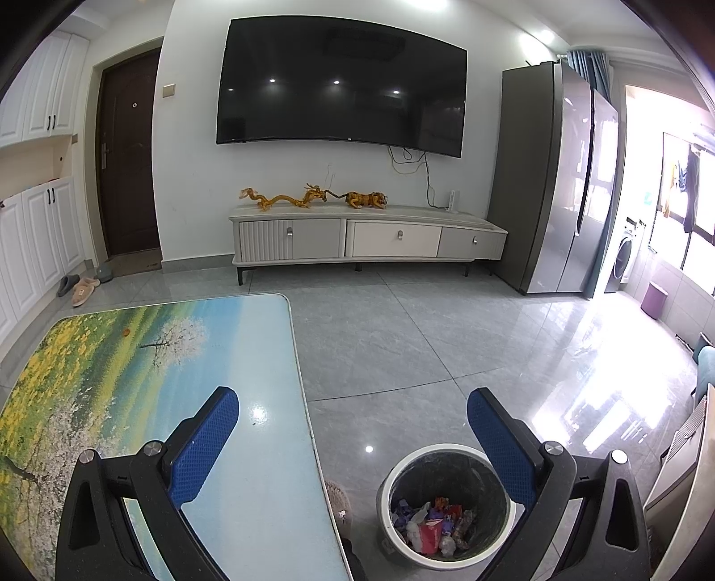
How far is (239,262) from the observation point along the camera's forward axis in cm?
141.4

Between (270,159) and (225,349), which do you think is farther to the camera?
(270,159)

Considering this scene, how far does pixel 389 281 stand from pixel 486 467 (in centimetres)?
135.1

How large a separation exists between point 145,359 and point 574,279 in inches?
100.72

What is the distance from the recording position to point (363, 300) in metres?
1.445

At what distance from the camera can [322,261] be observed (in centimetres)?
154.4

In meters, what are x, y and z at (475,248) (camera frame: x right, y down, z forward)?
(0.842, -0.434, 1.732)

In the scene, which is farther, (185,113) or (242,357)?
(185,113)

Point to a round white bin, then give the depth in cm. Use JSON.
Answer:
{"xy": [447, 510], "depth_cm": 44.5}

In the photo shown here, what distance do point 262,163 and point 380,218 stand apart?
0.779 meters

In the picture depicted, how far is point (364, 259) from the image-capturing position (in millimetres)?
1608

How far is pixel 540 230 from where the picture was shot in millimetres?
1431

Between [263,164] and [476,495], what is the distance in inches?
69.37

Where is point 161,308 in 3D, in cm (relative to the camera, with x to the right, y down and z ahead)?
(-35.5, -0.7, 42.4)

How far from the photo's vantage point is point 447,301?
1.510 metres

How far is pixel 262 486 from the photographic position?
0.203 metres

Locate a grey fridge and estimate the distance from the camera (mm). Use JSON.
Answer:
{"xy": [559, 179], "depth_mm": 1207}

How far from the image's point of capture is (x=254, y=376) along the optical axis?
12.56 inches

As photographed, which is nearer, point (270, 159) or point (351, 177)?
point (270, 159)
